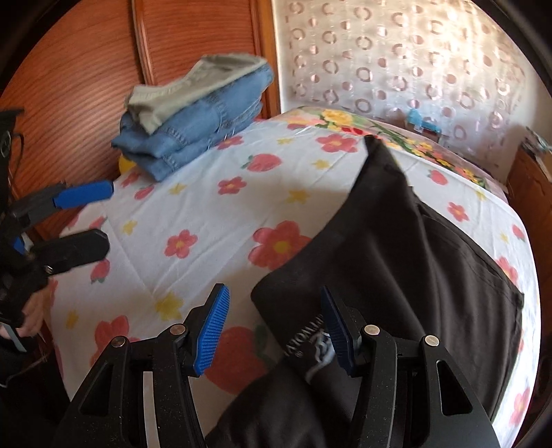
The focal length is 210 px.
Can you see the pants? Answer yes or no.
Yes.

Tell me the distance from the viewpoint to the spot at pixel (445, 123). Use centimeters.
122.4 centimetres.

